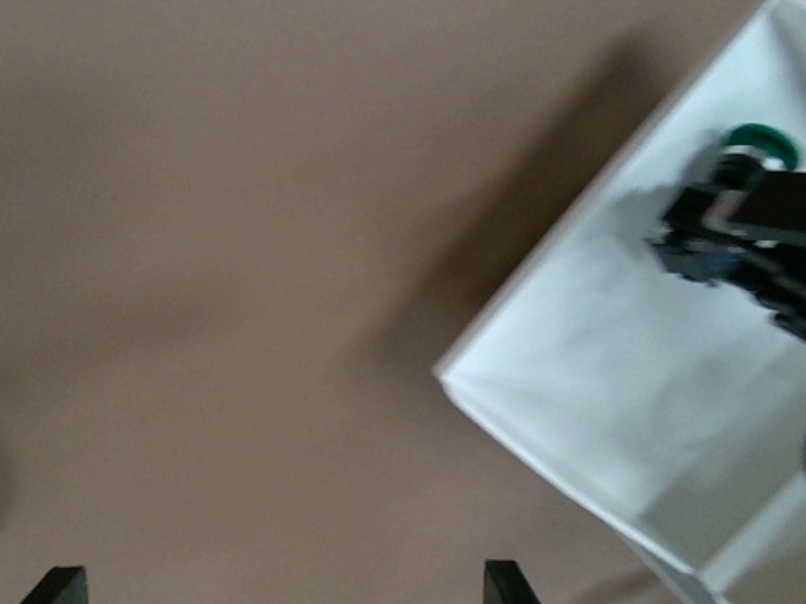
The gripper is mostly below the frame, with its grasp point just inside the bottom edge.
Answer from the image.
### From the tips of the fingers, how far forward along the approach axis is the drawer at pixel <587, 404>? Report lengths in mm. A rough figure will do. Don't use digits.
two hundred eighty-four millimetres

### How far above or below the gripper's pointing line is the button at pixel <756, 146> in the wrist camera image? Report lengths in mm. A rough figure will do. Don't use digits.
up by one hundred forty-two millimetres

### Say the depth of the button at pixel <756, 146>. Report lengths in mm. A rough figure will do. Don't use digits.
three hundred sixty-four millimetres

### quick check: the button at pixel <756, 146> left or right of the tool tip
right

